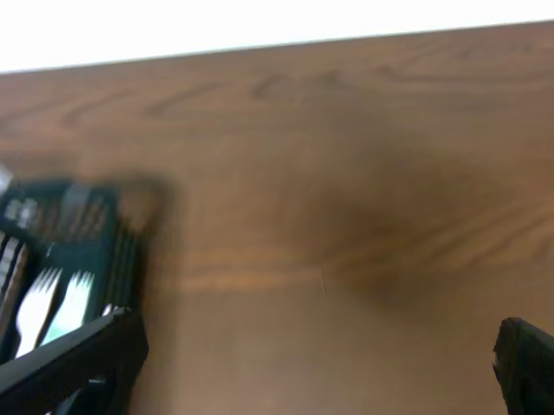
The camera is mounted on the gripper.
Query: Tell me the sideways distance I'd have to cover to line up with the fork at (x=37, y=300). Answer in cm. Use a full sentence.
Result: The horizontal offset in the image from the tool tip to the fork at (x=37, y=300) is 26 centimeters left.
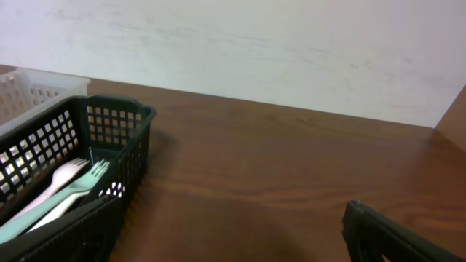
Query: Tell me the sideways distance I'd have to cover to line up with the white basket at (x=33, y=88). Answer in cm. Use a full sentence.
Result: The horizontal offset in the image from the tool tip to the white basket at (x=33, y=88) is 32 centimeters left.
